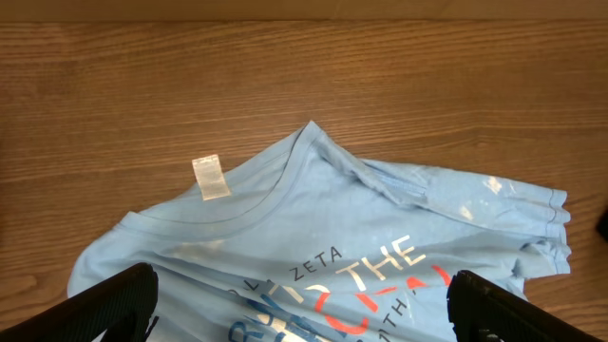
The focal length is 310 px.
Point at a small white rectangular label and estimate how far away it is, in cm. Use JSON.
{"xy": [211, 178], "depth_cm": 31.7}
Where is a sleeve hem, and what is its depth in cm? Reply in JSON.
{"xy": [556, 219], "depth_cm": 37.6}
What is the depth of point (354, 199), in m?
0.337
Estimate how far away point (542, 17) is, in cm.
43.8
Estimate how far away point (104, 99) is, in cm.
31.7
